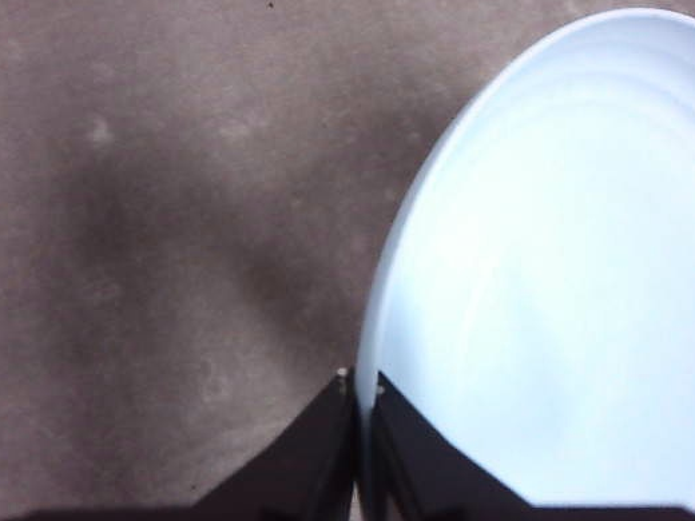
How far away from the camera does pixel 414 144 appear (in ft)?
1.222

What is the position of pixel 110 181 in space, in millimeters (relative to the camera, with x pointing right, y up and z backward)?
(-127, 43, -331)

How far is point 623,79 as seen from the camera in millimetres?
178

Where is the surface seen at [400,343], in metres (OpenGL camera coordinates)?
(0.013, -0.021, -0.152)

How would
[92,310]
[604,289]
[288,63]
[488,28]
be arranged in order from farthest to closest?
[488,28]
[288,63]
[92,310]
[604,289]

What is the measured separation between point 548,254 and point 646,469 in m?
0.080

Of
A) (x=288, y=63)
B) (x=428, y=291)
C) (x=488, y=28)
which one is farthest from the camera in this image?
(x=488, y=28)

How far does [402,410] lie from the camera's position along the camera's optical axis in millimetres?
108

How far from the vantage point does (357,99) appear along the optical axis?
376mm

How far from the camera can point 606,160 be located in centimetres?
18.3

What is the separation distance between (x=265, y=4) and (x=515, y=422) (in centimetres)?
31.4

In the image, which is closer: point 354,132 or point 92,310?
point 92,310

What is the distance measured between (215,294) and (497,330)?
186 mm

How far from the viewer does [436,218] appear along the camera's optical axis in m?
0.158

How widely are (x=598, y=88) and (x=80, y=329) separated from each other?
0.837 ft

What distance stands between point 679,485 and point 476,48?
0.986 feet

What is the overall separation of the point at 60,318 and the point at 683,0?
0.480m

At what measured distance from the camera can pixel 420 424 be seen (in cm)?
10.2

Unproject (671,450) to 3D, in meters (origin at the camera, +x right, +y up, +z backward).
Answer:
(0.107, -0.063, -0.199)

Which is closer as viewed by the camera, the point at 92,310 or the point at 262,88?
the point at 92,310

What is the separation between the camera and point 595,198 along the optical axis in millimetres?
182

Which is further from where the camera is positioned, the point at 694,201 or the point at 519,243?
the point at 694,201

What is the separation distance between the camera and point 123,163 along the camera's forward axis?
0.336 m
